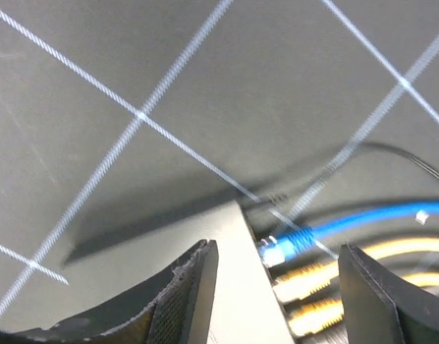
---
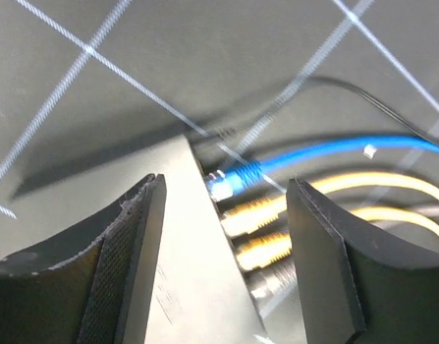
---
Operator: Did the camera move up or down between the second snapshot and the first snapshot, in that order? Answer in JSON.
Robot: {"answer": "up"}
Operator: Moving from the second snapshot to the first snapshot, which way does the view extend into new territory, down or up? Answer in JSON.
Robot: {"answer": "up"}
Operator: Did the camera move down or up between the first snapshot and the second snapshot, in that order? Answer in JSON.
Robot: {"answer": "down"}
